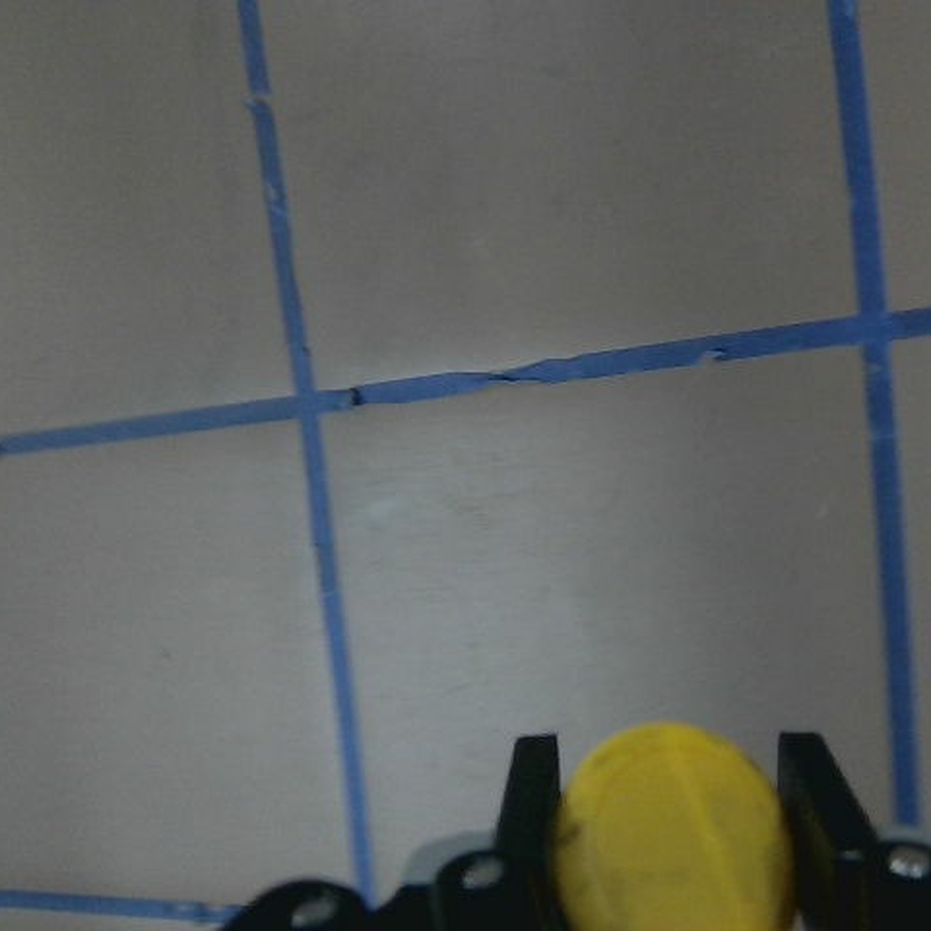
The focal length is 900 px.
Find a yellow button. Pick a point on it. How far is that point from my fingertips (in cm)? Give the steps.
Where the fingertips would meet: at (667, 790), depth ≈ 16.0 cm
Yellow button: at (672, 838), depth ≈ 13.3 cm
Forward = object depth - fingertip depth = 13.3 - 16.0 = -2.7 cm
Right of the fingertips ≈ -0.1 cm
Down from the fingertips ≈ -0.2 cm
Total distance = √(forward² + right² + down²) = √((-2.7)² + (-0.1)² + (-0.2)²) = 2.7 cm
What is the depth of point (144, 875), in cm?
45.0
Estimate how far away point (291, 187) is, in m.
0.385
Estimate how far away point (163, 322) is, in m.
0.410
